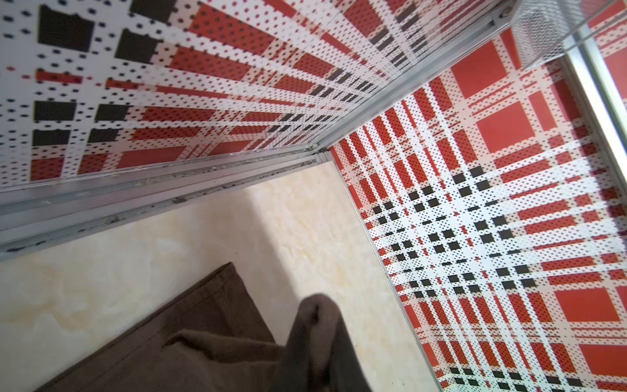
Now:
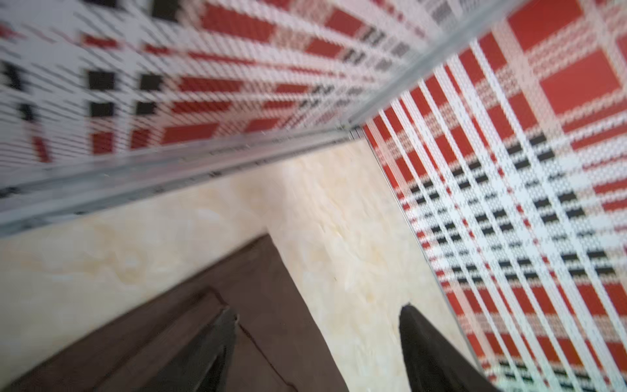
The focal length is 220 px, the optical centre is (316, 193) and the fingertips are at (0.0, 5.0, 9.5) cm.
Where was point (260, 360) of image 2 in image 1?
out of view
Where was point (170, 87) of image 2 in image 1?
[132, 115]
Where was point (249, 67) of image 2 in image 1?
[220, 99]
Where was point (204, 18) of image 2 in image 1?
[175, 59]
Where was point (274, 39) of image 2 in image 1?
[246, 77]
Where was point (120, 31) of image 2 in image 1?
[81, 68]
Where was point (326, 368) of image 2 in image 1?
out of view
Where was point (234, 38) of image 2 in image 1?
[206, 76]
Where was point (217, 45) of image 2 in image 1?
[188, 81]
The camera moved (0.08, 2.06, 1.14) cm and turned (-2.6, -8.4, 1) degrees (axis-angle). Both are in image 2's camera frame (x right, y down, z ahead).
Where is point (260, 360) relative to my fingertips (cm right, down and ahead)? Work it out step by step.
In image 1: out of view, so can't triangulate
Estimated depth ≈ 22.2 cm
Right of the camera ≈ -5.7 cm
Down from the camera ≈ 15.8 cm
From the fingertips = (right, down, depth) - fingertips = (-5.7, 15.8, 22.2) - (0.0, 5.0, 9.5) = (-5.7, 10.8, 12.7) cm
If I closed now, would that point be between the fingertips? no
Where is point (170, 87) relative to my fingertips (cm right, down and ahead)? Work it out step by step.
In image 1: (132, 115)
Lens distortion: small
Without the rotation = (132, 115) rotated by (2.6, 8.4, -1) degrees = (178, 115)
Shift in y = 115 - 87 = 28 px
Pixels from centre = 115 - 193 = -78 px
Depth = (focal length * move down - pixels from centre * move ahead) / shift = (220 * 2.06 - (-78) * 1.14) / 28 = (453.2 - (-88.92)) / 28 = 542.12 / 28 = 19.4 cm
Right of the camera ≈ -12.9 cm
Down from the camera ≈ -8.8 cm
From the fingertips = (right, down, depth) - fingertips = (-12.9, -8.8, 19.4) - (0.0, 5.0, 9.5) = (-12.9, -13.8, 9.9) cm
If I closed now, would that point be between the fingertips? no
